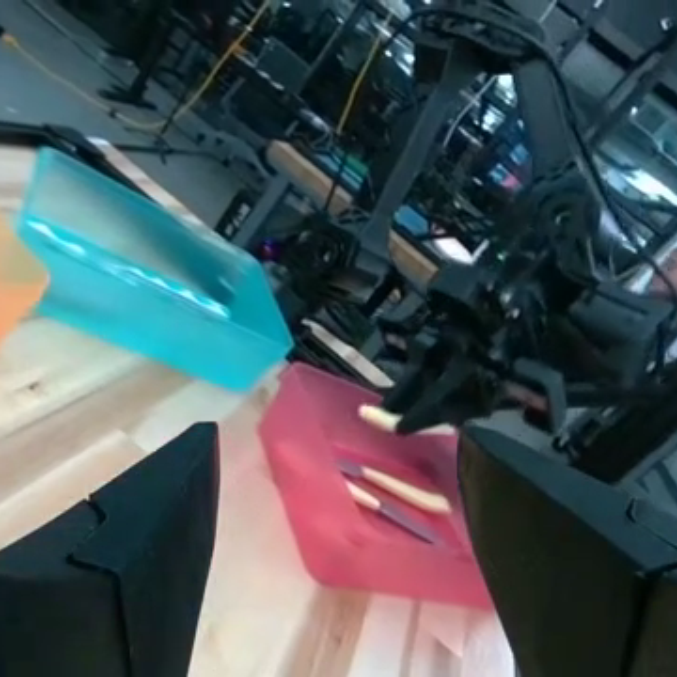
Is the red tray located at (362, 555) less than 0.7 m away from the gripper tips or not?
yes
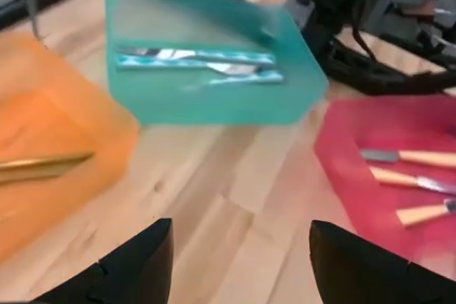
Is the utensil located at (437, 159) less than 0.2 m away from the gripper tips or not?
no
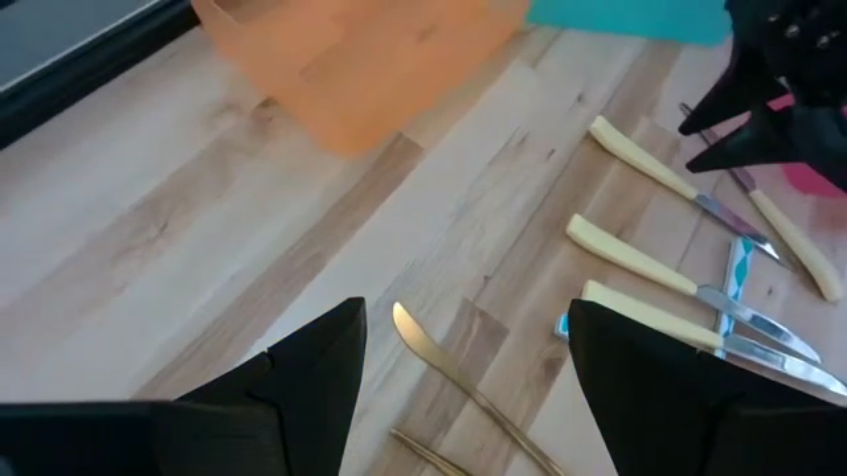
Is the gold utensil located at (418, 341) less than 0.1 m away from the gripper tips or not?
no
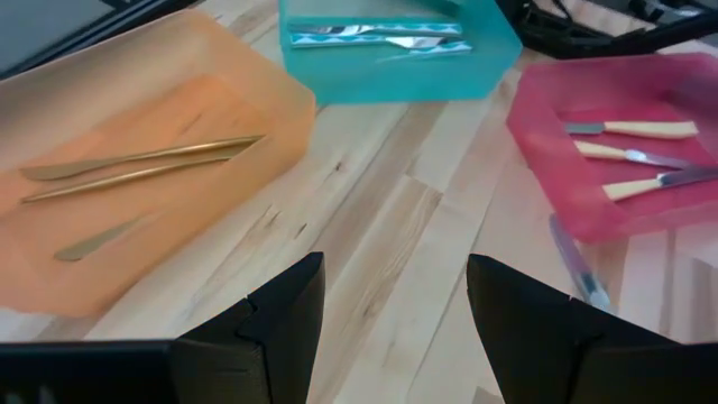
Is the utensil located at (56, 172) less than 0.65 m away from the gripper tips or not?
yes
